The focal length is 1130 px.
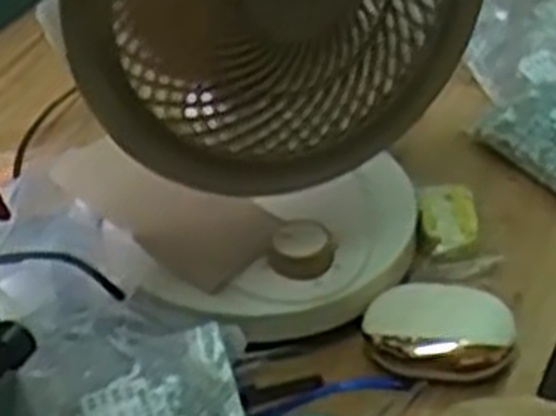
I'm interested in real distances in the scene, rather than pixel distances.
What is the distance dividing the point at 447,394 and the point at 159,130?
230 millimetres

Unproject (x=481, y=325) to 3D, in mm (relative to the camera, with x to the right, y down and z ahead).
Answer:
(122, 70, 670)

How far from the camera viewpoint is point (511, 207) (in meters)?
0.774

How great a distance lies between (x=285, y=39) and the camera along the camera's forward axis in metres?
0.587

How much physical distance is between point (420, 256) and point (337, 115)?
0.137 meters

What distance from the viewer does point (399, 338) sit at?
2.112 ft

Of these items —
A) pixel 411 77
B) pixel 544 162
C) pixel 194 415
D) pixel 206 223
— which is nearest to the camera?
pixel 194 415

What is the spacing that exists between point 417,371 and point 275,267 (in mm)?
103

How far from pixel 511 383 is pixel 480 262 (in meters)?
0.093

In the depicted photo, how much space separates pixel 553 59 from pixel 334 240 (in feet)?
0.962

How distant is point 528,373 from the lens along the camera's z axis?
66.2cm

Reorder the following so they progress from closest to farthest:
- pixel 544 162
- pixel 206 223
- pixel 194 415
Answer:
1. pixel 194 415
2. pixel 206 223
3. pixel 544 162

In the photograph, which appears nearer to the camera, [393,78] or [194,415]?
[194,415]

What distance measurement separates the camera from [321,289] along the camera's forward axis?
0.653 metres

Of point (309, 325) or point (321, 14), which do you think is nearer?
point (321, 14)

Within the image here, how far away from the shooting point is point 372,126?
0.607 meters

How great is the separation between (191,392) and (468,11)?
24.5cm

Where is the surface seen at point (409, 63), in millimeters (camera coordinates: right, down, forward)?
(71, -77, 606)

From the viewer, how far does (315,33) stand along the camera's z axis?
59.5 centimetres

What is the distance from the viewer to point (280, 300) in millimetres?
655

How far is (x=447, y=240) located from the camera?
0.725 meters

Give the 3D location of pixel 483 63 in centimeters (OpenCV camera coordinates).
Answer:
(16.0, -11.3, 87.7)

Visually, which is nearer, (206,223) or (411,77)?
(411,77)
